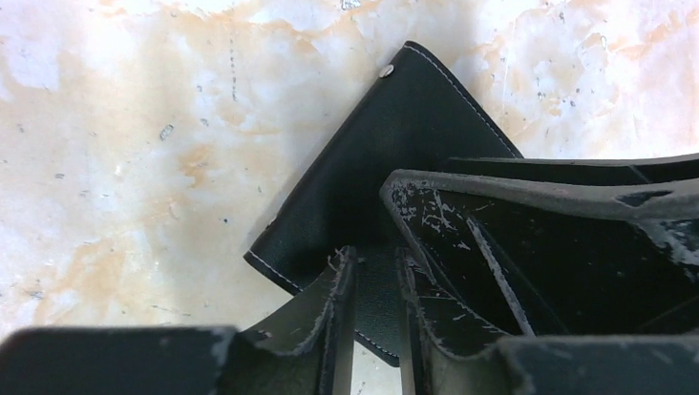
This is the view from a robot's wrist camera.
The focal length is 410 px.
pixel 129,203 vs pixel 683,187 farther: pixel 129,203
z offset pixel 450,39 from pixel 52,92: 43 mm
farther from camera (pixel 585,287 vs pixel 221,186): pixel 221,186
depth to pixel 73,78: 138 mm
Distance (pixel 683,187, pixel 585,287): 29 mm
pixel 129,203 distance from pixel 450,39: 144 mm
